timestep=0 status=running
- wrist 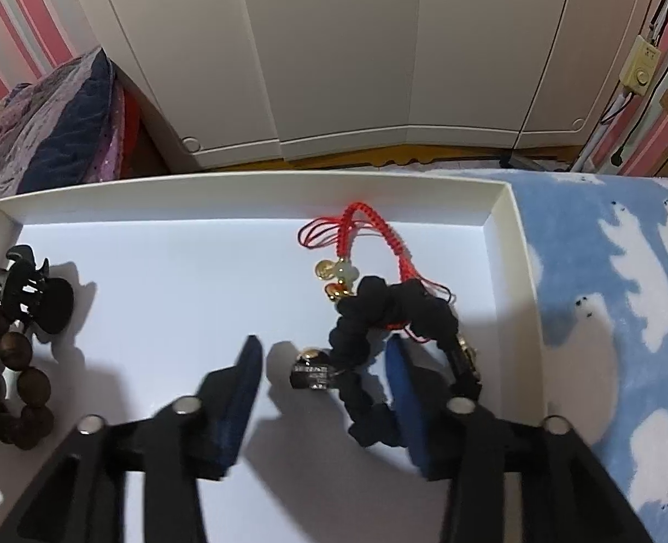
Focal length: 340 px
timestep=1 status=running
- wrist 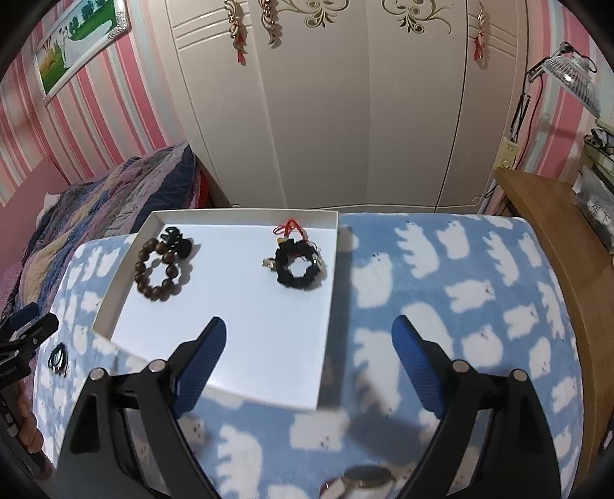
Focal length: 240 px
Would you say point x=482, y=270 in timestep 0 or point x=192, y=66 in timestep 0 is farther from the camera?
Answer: Point x=192, y=66 in timestep 0
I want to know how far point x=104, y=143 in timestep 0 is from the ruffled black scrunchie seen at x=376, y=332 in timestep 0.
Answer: ~31.6 inches
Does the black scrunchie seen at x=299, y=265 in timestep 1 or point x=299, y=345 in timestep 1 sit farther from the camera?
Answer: The black scrunchie seen at x=299, y=265 in timestep 1
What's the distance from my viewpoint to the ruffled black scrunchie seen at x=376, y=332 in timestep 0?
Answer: ~5.6 inches
